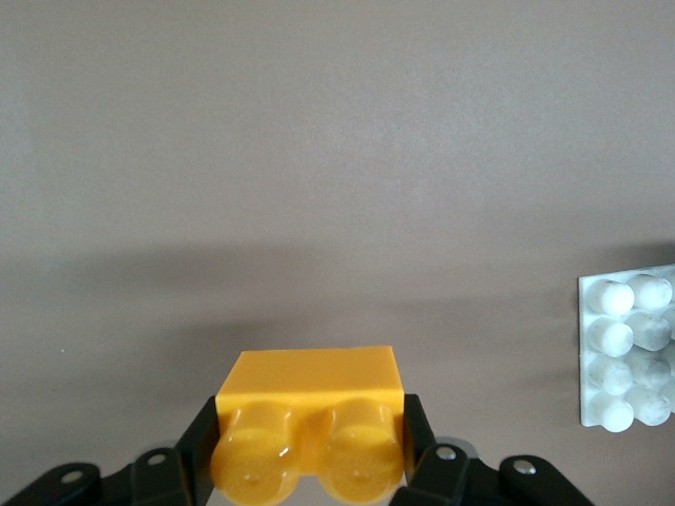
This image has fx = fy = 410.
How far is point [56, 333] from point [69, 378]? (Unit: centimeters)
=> It comes to 3.4 centimeters.
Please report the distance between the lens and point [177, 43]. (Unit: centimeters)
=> I'd say 25.8 centimeters.
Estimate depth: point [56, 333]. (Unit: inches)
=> Roughly 11.1 inches.
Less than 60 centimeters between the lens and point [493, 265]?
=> Yep.
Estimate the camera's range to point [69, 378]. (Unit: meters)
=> Looks like 0.288 meters.
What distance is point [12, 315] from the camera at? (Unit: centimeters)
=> Roughly 27.7 centimeters.
